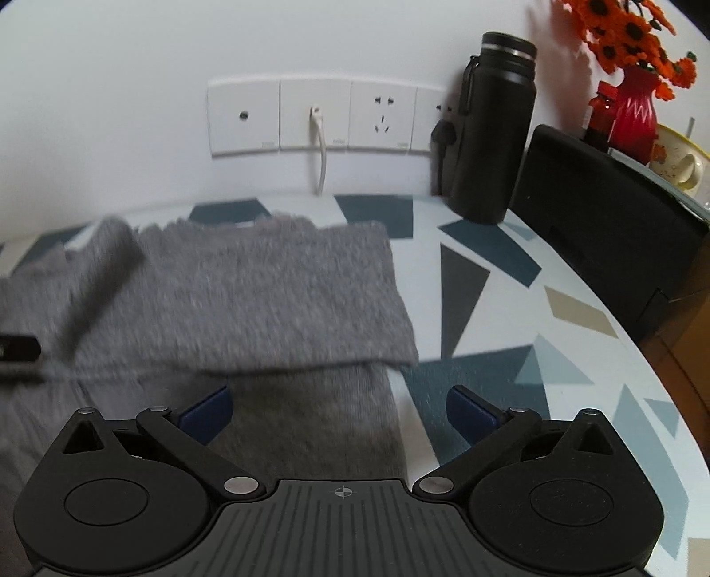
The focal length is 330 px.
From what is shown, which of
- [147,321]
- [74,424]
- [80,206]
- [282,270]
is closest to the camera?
[74,424]

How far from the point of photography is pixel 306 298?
0.710 ft

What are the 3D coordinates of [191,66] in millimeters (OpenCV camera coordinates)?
(-170, -281, 281)

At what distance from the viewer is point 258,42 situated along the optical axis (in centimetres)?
28.1

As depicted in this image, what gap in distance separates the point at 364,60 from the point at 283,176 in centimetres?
18.6

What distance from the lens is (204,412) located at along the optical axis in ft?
0.344

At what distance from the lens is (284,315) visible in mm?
205

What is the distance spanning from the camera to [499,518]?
44mm

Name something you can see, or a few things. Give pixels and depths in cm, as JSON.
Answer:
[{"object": "black bottle", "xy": [492, 128], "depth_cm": 31.3}, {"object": "wall sockets", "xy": [319, 115], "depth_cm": 34.0}, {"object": "patterned tablecloth", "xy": [510, 310], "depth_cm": 26.6}, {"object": "grey sweater", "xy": [248, 288], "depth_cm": 22.6}]

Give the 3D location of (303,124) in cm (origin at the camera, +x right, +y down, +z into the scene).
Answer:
(-4.2, -22.4, 35.8)

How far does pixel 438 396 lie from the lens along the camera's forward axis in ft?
0.653

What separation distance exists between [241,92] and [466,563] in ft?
1.392

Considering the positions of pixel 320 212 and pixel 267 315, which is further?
pixel 320 212

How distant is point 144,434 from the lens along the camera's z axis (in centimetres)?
7.4

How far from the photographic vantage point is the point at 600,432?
0.213 feet

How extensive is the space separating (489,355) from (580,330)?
0.119 m

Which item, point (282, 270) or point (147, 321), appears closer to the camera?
point (147, 321)

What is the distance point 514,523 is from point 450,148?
1.474 feet
